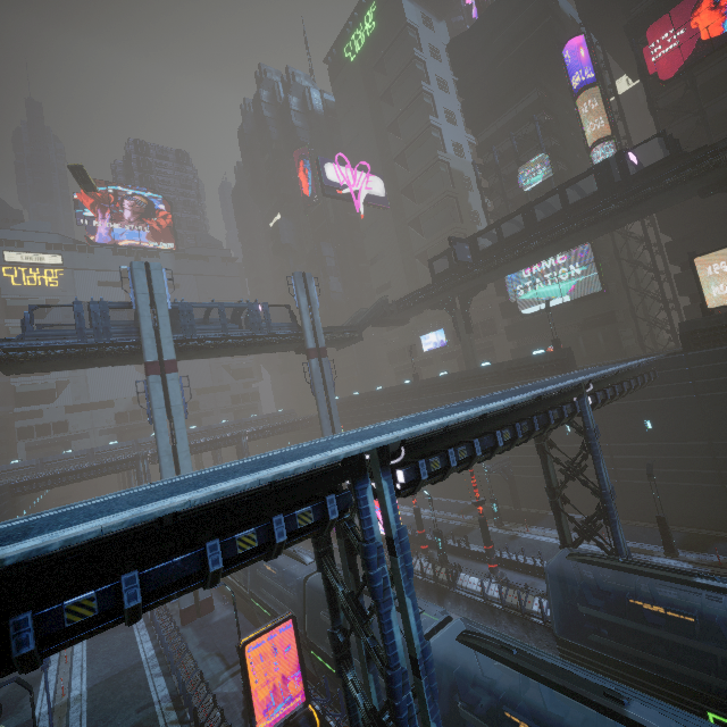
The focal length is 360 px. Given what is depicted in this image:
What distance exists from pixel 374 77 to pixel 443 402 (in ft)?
203

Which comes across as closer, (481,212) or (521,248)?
(521,248)

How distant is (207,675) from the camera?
66.1 feet

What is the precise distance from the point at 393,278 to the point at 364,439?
59547mm

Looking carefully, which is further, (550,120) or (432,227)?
(432,227)

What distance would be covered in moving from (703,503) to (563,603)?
55.8 ft

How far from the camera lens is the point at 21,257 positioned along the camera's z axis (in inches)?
2995

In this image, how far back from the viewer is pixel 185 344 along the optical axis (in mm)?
30609

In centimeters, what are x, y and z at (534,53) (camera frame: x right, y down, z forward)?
(1887, -3417, 4012)

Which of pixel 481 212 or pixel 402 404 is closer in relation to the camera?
pixel 402 404

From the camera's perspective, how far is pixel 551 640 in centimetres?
1828

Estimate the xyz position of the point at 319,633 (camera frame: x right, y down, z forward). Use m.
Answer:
(-2.21, 13.64, 18.38)

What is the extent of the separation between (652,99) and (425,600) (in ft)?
147

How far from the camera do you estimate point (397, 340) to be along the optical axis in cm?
7881

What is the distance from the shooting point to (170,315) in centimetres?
3438

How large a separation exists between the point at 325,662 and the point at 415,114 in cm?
7095

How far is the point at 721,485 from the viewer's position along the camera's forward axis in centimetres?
2389

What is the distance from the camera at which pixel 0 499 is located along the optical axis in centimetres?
3600

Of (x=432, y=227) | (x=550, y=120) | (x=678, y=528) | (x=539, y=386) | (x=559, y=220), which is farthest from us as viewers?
(x=432, y=227)

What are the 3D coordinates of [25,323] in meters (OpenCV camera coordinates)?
(-23.04, -2.75, 24.78)

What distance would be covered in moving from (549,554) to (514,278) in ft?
101

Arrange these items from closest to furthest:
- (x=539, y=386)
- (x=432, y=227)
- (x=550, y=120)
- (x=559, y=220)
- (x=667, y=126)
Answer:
(x=539, y=386) < (x=559, y=220) < (x=667, y=126) < (x=550, y=120) < (x=432, y=227)

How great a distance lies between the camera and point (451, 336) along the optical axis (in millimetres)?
58031
